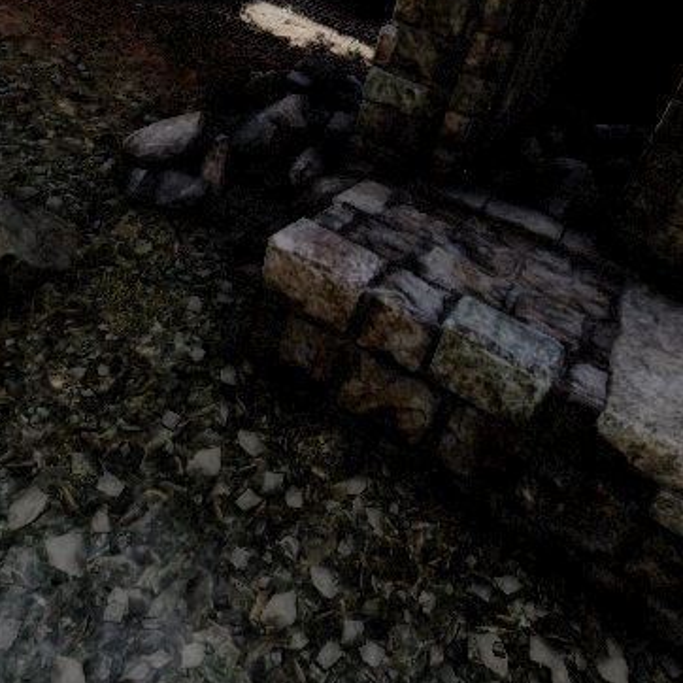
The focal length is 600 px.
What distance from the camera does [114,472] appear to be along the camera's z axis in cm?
446

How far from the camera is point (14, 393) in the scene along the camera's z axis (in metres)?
4.62

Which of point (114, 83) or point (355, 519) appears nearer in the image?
point (355, 519)

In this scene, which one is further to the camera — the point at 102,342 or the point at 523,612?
the point at 102,342

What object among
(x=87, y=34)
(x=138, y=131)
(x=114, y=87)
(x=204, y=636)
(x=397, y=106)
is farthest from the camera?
(x=87, y=34)

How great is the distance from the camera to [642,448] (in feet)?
13.2

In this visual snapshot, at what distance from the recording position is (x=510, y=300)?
4872 millimetres

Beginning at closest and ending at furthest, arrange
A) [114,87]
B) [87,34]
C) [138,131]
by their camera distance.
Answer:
1. [138,131]
2. [114,87]
3. [87,34]

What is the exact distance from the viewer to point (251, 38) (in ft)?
30.3

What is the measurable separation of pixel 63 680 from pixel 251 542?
1.30m

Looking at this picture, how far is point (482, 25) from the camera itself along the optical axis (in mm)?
5199

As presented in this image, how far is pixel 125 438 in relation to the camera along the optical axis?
463 cm

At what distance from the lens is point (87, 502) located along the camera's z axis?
14.1ft

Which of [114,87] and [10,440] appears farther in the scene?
[114,87]

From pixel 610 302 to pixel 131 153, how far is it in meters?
5.16

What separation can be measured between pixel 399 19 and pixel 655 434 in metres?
4.27

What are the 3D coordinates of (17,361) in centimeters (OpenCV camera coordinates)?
(-256, 12, 478)

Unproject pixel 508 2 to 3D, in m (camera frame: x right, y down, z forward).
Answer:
(1.51, -3.05, 5.05)

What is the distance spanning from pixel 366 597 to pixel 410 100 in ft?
14.5

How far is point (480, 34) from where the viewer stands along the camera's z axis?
5250 millimetres

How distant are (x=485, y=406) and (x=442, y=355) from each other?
467mm

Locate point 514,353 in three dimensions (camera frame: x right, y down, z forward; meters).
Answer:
(1.16, 0.05, 4.17)

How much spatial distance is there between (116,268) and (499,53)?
4158 mm
